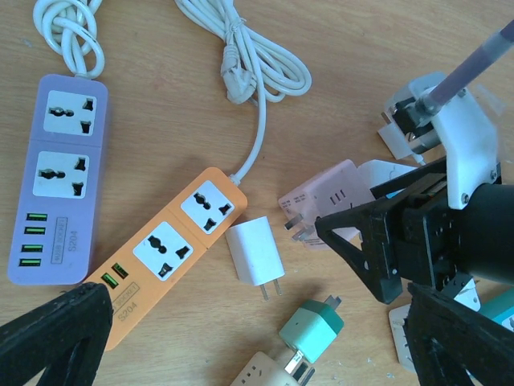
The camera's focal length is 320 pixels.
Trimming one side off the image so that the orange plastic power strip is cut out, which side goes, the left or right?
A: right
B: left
B
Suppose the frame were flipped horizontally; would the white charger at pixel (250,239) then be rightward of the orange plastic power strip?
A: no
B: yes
A
